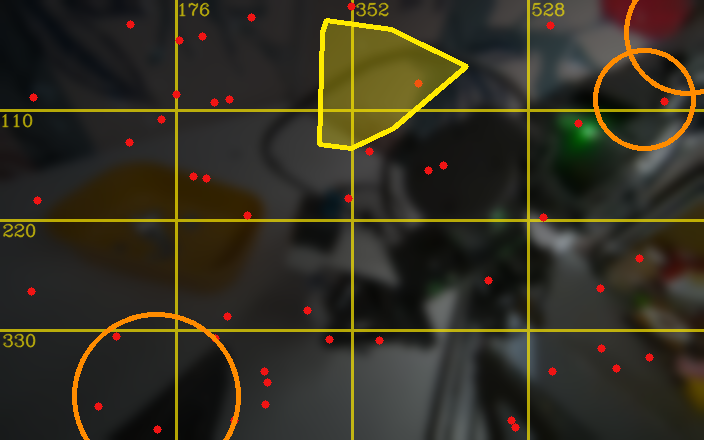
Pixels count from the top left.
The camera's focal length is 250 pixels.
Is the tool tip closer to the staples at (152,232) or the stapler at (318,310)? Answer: stapler
